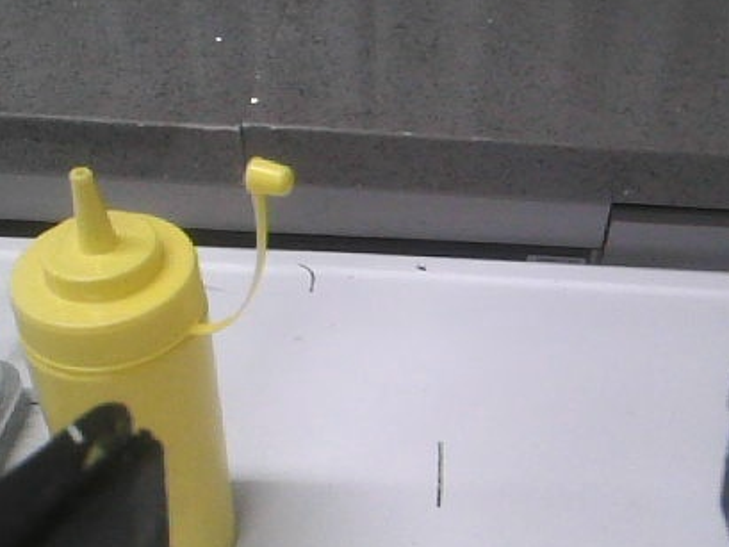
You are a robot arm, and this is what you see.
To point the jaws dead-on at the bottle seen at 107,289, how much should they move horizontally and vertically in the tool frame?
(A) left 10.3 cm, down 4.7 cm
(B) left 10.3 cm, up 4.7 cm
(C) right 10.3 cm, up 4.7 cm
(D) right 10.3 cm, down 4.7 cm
A
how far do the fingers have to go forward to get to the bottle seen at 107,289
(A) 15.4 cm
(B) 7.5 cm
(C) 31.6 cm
A
